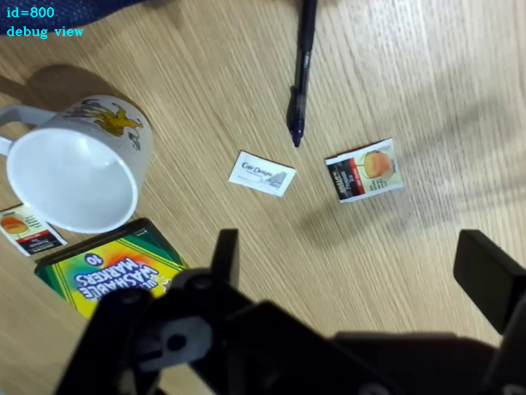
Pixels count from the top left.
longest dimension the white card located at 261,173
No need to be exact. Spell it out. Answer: Fifty-eight millimetres.
